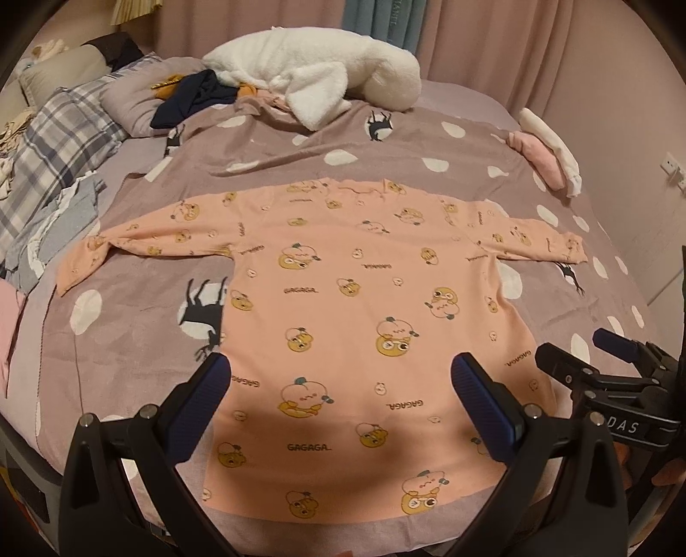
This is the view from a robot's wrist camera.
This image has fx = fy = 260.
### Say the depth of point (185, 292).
25.5 cm

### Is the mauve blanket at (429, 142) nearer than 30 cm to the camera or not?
No

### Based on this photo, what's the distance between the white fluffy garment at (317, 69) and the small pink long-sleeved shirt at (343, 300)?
51.3 cm

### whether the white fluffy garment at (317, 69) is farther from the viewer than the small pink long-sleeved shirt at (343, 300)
Yes

